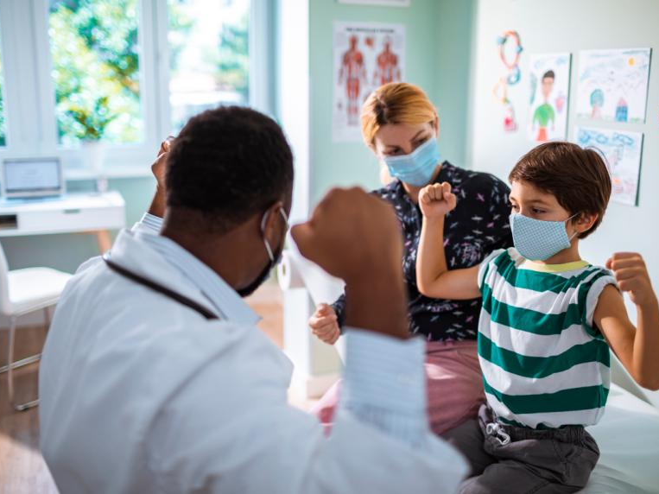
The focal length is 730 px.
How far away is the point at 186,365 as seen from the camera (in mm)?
753

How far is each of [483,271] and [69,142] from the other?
3.21 m

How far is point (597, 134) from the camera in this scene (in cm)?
220

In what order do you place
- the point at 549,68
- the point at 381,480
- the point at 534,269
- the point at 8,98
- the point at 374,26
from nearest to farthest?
1. the point at 381,480
2. the point at 534,269
3. the point at 549,68
4. the point at 374,26
5. the point at 8,98

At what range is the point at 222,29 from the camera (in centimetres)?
438

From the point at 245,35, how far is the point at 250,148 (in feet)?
12.3

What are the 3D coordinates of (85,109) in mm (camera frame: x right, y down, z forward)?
(-1354, -766, 4066)

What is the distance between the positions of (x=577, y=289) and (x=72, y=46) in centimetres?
349

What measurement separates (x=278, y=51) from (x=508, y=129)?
2019 mm

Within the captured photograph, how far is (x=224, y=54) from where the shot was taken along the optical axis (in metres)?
4.42

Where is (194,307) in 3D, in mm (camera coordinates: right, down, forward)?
(-157, 70, 849)

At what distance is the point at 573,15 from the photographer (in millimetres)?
2288

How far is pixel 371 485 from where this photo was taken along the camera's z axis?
702mm

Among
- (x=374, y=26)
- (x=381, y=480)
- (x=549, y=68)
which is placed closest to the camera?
(x=381, y=480)

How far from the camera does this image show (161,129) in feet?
14.1

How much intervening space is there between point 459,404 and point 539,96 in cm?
130

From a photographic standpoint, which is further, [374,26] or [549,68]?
[374,26]

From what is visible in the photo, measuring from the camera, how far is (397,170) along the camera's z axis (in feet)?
5.75

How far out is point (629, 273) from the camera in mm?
1059

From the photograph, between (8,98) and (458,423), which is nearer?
(458,423)

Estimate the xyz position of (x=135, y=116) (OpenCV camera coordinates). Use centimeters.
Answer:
(-113, -76, 423)

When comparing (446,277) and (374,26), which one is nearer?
(446,277)

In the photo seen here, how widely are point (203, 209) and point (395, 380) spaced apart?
1.04ft
